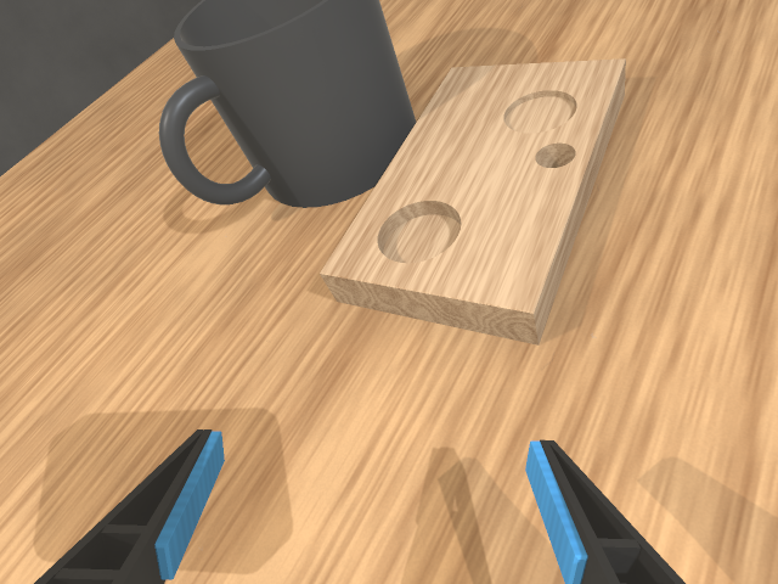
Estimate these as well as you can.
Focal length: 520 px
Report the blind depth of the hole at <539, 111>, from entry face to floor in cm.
0.3
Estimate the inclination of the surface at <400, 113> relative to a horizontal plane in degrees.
90
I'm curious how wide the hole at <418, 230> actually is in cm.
3.4
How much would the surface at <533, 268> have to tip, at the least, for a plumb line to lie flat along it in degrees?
90
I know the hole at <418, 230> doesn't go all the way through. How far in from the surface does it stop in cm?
0.8
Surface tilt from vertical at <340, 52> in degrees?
0
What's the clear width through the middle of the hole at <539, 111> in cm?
3.1
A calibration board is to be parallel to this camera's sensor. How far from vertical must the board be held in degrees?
47
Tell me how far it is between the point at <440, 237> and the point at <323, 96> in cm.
7.9
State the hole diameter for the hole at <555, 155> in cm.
1.5
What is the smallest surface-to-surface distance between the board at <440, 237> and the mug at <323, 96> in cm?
0.9
